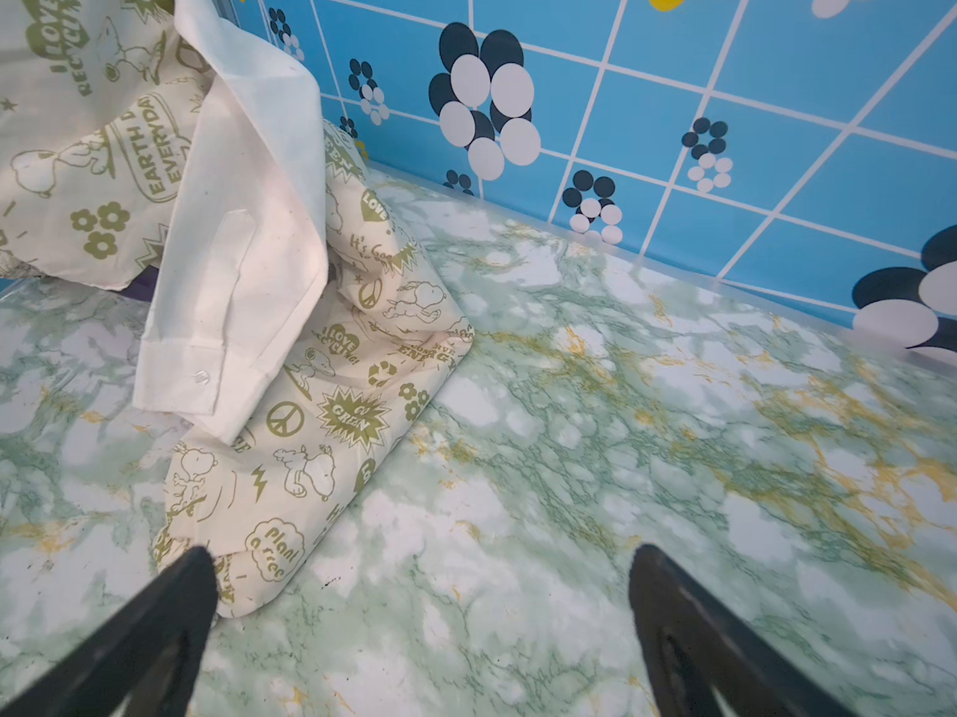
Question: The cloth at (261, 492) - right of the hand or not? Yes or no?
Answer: no

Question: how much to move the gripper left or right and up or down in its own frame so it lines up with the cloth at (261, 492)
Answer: left 0.113m, down 0.159m

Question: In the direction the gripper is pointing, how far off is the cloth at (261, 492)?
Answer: 0.167m

